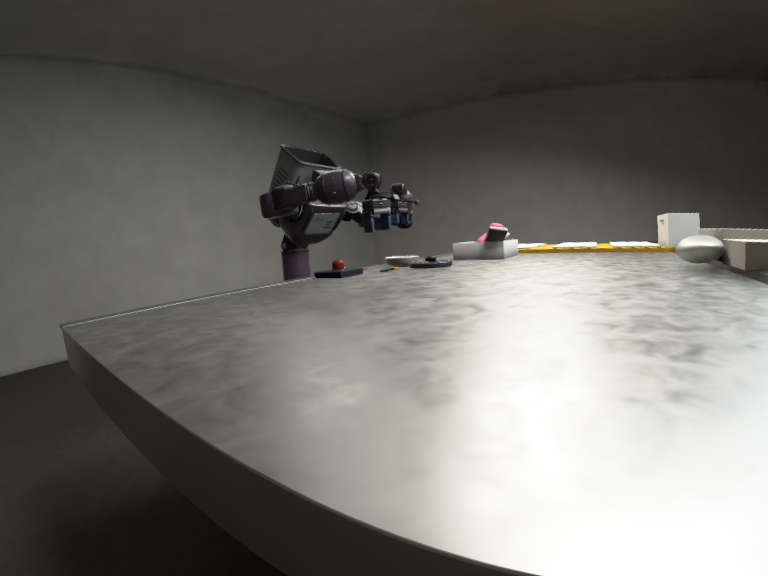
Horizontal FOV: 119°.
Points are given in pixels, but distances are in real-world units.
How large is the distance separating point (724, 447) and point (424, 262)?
4.471ft

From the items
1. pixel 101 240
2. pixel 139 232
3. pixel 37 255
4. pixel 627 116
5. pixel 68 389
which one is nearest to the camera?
pixel 68 389

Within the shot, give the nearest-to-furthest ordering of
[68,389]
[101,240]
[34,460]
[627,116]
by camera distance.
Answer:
[34,460], [68,389], [101,240], [627,116]

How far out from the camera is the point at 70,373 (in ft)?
7.594

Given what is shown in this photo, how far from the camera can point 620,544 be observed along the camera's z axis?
0.104 m

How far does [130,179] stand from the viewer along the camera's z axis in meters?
3.276

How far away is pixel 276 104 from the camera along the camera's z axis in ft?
16.354

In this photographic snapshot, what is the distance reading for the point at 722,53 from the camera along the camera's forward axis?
103.76 inches

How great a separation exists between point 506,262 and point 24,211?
13.438 ft

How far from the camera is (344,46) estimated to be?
3685 mm

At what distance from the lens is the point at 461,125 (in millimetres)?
5892

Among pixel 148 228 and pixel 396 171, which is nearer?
pixel 148 228

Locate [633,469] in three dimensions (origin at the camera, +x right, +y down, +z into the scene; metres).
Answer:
(0.134, 0.097, 0.150)

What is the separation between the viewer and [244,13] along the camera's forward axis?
2.697m

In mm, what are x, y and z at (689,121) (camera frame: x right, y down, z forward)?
(4580, -2496, 3799)

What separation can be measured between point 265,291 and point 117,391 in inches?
30.33

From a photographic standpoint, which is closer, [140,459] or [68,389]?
[140,459]

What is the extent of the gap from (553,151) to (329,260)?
407.9cm

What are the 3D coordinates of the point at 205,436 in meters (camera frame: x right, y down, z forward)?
(-0.128, 0.106, 0.229)

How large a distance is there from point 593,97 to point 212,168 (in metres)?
5.650

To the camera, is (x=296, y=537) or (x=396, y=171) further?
(x=396, y=171)

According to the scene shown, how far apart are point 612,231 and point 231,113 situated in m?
5.756

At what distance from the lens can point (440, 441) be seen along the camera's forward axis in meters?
0.216
